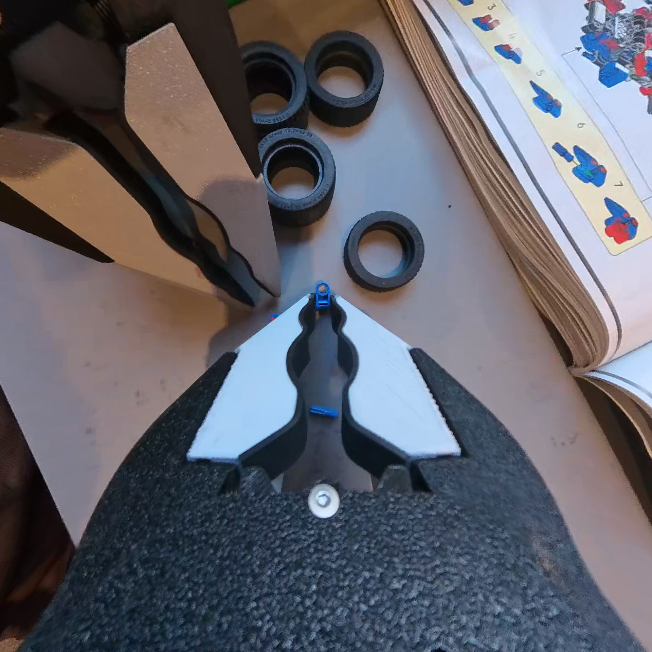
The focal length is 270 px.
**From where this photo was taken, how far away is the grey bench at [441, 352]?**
~0.162 m

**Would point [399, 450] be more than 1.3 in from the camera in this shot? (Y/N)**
Y

